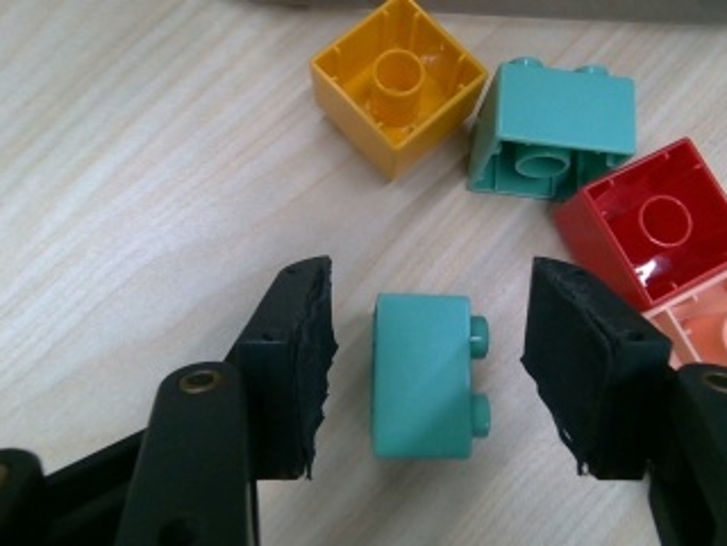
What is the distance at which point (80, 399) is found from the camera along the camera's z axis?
0.415ft

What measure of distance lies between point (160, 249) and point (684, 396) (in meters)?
0.123

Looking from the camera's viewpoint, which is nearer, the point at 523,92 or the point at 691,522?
the point at 691,522

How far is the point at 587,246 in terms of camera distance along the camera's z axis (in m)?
0.121

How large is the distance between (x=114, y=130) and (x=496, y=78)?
105 mm

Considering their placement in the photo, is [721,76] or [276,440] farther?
[721,76]

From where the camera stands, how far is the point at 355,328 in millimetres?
130

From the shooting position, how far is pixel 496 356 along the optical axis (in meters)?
0.128

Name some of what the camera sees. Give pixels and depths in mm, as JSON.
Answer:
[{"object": "yellow block", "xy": [398, 80], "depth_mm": 128}, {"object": "teal block", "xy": [423, 376], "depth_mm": 110}, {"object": "red block", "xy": [659, 224], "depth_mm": 118}]

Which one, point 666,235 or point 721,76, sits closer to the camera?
point 666,235

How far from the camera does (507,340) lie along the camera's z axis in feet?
0.422

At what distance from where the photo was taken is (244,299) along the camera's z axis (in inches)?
5.17

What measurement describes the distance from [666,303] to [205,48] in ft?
0.463

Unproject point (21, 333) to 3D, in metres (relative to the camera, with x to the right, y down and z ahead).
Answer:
(-0.087, 0.015, 0.130)

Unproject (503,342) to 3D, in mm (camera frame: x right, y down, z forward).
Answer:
(37, 18, 128)

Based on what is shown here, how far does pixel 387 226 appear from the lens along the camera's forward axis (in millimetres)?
135

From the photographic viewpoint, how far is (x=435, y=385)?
0.359ft

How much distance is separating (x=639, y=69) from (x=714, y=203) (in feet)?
0.180
